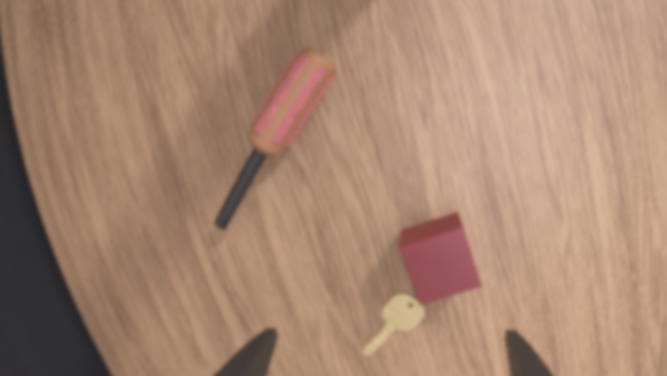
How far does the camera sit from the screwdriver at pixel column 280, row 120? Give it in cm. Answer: The camera is 25.0 centimetres from the screwdriver at pixel column 280, row 120.
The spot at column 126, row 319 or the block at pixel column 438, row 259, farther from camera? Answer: The spot at column 126, row 319 is the more distant one.
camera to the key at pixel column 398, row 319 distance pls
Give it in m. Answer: 0.281 metres.
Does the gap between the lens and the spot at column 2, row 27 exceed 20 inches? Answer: No
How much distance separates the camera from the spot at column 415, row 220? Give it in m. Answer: Approximately 0.270 metres.
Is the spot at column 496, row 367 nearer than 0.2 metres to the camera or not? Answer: No
